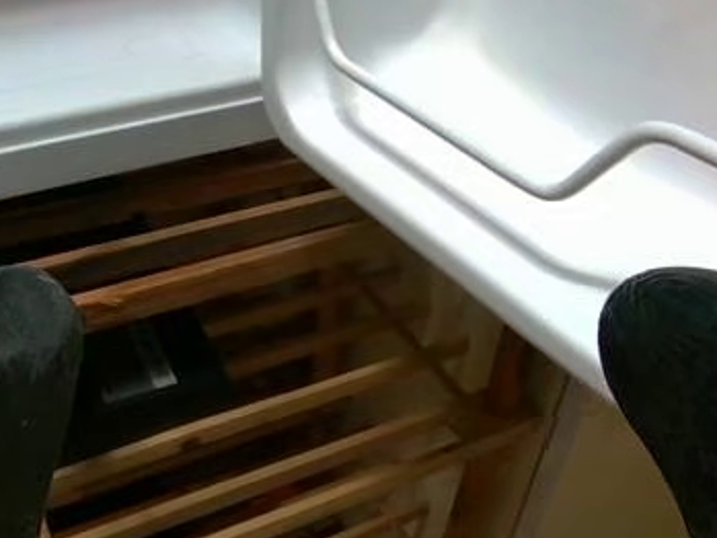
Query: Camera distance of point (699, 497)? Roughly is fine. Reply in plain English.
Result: Along the camera's viewing axis, point (699, 497) is 90 millimeters out.
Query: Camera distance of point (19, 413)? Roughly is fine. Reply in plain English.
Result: Along the camera's viewing axis, point (19, 413) is 75 millimeters out.
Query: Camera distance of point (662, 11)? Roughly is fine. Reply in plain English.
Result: Along the camera's viewing axis, point (662, 11) is 224 millimeters out.
